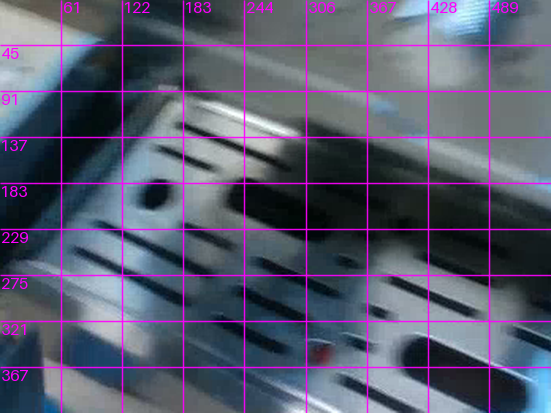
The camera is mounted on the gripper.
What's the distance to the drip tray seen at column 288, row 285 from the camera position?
16.1 inches

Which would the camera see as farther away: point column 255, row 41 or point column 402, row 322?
point column 402, row 322

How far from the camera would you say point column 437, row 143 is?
8.3 inches

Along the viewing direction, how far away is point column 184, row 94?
19.1 inches

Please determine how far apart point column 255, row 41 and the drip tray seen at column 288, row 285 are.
7.9 inches

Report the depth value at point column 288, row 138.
18.0 inches

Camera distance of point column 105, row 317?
16.4 inches

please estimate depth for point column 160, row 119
18.8 inches

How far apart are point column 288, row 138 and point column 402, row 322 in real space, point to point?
4.4 inches

